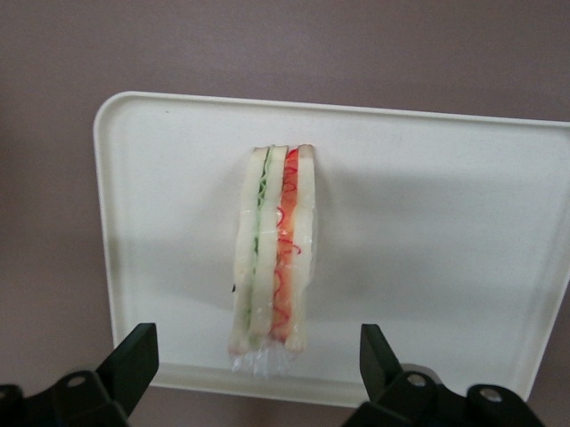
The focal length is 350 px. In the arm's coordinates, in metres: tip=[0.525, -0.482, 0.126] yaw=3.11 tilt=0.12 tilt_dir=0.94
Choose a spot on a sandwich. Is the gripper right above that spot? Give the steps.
Sandwich: pixel (274, 249)
Where the gripper would land: (273, 281)
Error right in the picture ≈ 0.000 m
Error up in the picture ≈ 0.018 m
Picture right, in the arm's axes = (cos(yaw), sin(yaw)) = (cos(3.11), sin(3.11)) = (-1.000, 0.032)
Picture up, in the arm's axes = (-sin(yaw), cos(yaw)) = (-0.032, -1.000)
Move = error right · picture right + error up · picture up = 0.000 · (-1.000, 0.032) + 0.018 · (-0.032, -1.000) = (-0.001, -0.018) m
Target = tip + move = (0.525, -0.482) + (-0.001, -0.018) = (0.524, -0.500) m
Distance to move = √((-0.001)² + (-0.018)²) = 0.018 m
Lined up (within 0.02 m)? 0.018 < 0.02, so yes
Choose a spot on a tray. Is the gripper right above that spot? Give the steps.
Tray: pixel (445, 267)
Where the gripper would land: (273, 281)
Error right in the picture ≈ 0.134 m
Error up in the picture ≈ -0.022 m (measured in the arm's xy plane; from this camera angle, the point appears above the landing spot)
Picture right, in the arm's axes = (cos(yaw), sin(yaw)) = (cos(3.11), sin(3.11)) = (-1.000, 0.032)
Picture up, in the arm's axes = (-sin(yaw), cos(yaw)) = (-0.032, -1.000)
Move = error right · picture right + error up · picture up = 0.134 · (-1.000, 0.032) + (-0.022) · (-0.032, -1.000) = (-0.133, 0.026) m
Target = tip + move = (0.525, -0.482) + (-0.133, 0.026) = (0.392, -0.456) m
Distance to move = √((-0.133)² + 0.026²) = 0.136 m
Lined up (within 0.02 m)? 0.136 ≥ 0.02, so no
